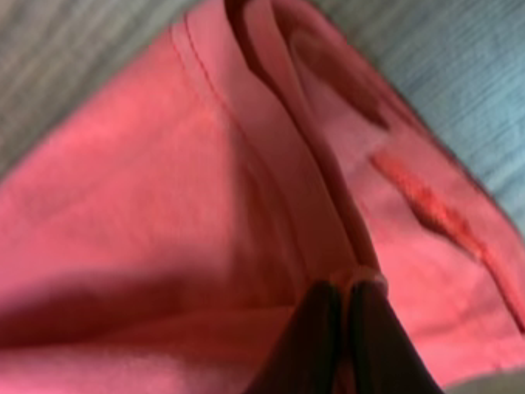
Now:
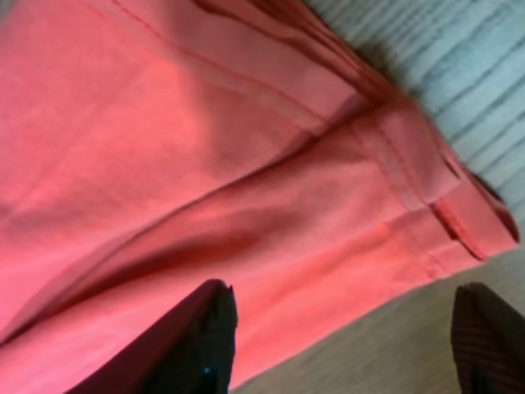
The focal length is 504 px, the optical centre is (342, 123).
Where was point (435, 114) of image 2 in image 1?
[514, 214]
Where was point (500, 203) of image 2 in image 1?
out of view
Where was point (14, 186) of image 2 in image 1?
[124, 250]
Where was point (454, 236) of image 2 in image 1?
[523, 329]
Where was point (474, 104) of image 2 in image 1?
out of view
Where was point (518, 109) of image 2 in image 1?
out of view
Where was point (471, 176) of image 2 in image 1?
out of view
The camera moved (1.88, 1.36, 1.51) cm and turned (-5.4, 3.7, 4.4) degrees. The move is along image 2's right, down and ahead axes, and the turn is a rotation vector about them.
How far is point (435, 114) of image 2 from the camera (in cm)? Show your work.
Same point in image 1: (514, 214)
Lens distortion: small
Corrected for the turn = (514, 214) rotated by (5.4, -3.7, -4.4) degrees = (481, 153)
Shift in x = 481 - 435 = 46 px
Pixels from centre = 481 - 342 = 139 px
Depth = (focal length * move right - pixels from centre * move ahead) / shift = (504 * 1.88 - 139 * 1.51) / 46 = (947.52 - 209.89) / 46 = 737.63 / 46 = 16.0 cm
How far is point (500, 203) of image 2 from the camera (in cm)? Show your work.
Same point in image 1: out of view, so can't triangulate
Depth: about 17.9 cm
